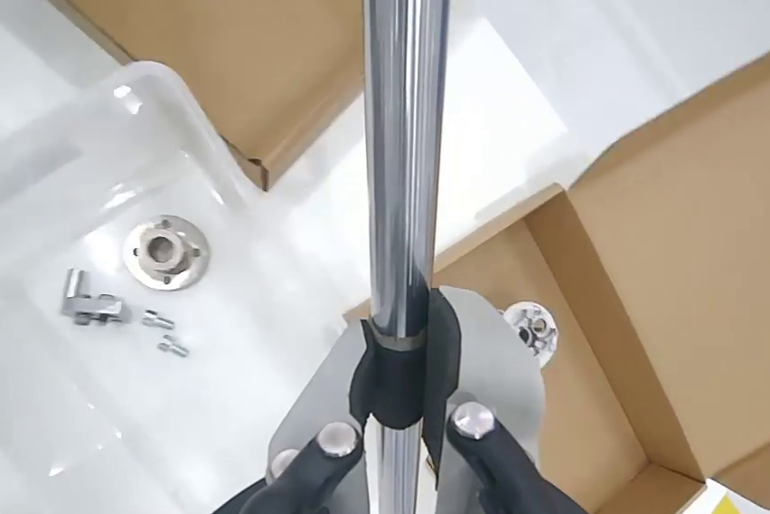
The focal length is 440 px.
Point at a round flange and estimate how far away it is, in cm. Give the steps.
Position in the image: (164, 251)
Endpoints: (153, 219), (179, 288)
Span in pixels = √((179 − 153)² + (288 − 219)²) = 74 px
True span ≈ 5.6 cm
Distance = focal length × true span / span in pixels = 440 × 5.6 / 74 = 33.3 cm
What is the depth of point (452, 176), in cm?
39.5
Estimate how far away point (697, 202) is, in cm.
34.4
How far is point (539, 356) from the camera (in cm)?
35.0
